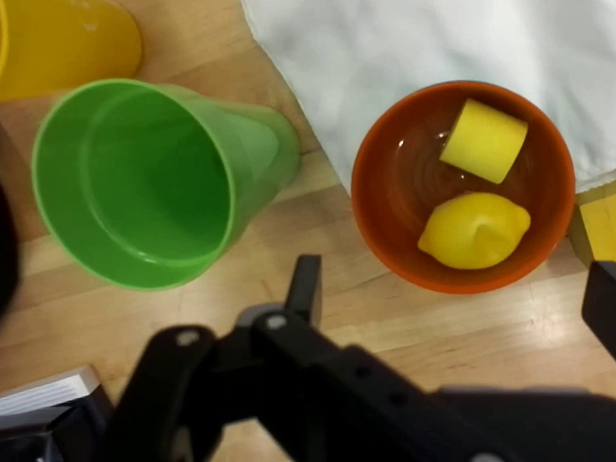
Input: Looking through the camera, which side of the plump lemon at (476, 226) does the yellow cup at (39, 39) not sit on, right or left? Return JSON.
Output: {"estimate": "right"}
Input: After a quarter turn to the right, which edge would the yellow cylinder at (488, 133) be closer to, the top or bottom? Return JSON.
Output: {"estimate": "bottom"}
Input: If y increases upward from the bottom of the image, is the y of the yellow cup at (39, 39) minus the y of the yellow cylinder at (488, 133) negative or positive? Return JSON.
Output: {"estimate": "positive"}
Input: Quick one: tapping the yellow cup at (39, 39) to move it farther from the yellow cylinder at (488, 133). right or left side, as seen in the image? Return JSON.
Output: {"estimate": "right"}
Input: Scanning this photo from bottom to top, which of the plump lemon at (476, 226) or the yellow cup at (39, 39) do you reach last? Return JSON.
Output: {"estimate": "the yellow cup"}
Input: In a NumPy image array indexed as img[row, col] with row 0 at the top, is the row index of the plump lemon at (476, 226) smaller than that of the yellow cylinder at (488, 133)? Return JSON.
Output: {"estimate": "no"}
